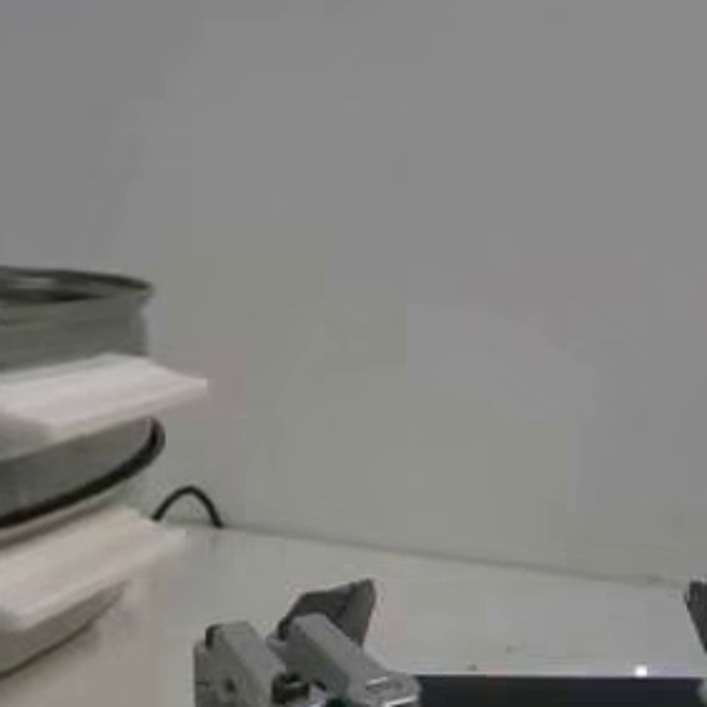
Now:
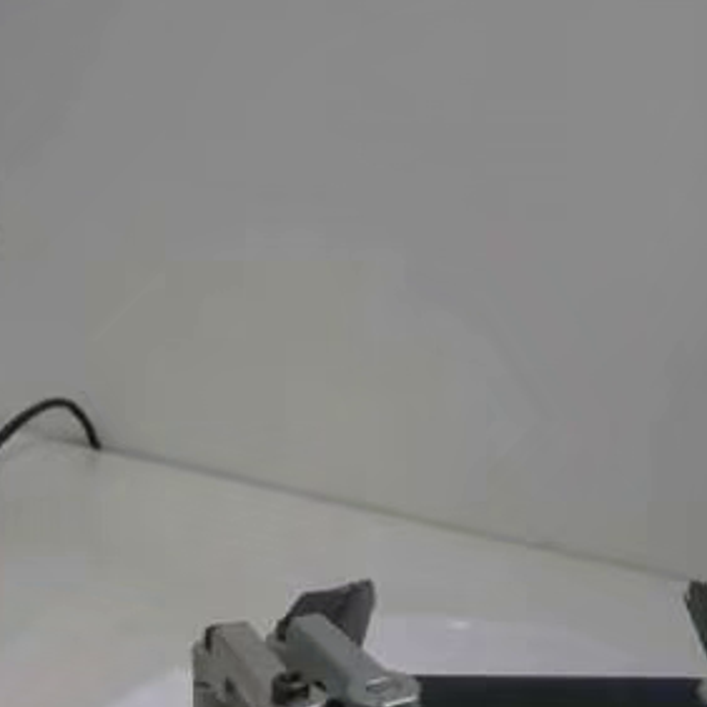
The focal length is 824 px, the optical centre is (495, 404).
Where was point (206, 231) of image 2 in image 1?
[306, 321]
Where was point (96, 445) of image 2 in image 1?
[219, 525]
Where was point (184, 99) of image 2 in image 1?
[276, 204]
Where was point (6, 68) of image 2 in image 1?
[111, 192]
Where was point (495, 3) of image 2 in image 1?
[557, 92]
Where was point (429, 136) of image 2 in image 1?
[507, 216]
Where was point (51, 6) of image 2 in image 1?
[148, 133]
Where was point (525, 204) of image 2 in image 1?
[602, 269]
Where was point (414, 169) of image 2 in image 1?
[495, 247]
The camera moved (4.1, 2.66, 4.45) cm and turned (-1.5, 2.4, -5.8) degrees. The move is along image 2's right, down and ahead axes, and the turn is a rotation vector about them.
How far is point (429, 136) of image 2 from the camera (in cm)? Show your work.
Same point in image 1: (507, 216)
Lens distortion: small
Corrected for the turn = (507, 216) rotated by (1.5, -2.4, 5.8) degrees = (493, 194)
Disparity in x = 493 − 429 = 64 px
Pixels from centre = 493 − 495 = -2 px
Depth = (focal length × move right − pixels from centre × move ahead) ÷ disparity = (824 × 4.1 − (-2) × 4.45) ÷ 64 = (3378.4 − (-8.9)) ÷ 64 = 3387.3 ÷ 64 = 52.9 cm
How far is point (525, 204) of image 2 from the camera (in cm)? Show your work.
Same point in image 1: (602, 269)
Lens distortion: small
Corrected for the turn = (602, 269) rotated by (1.5, -2.4, 5.8) degrees = (582, 257)
Disparity in x = 582 − 525 = 57 px
Pixels from centre = 582 − 495 = 87 px
Depth = (focal length × move right − pixels from centre × move ahead) ÷ disparity = (824 × 4.1 − 87 × 4.45) ÷ 57 = (3378.4 − 387.15) ÷ 57 = 2991.25 ÷ 57 = 52.5 cm
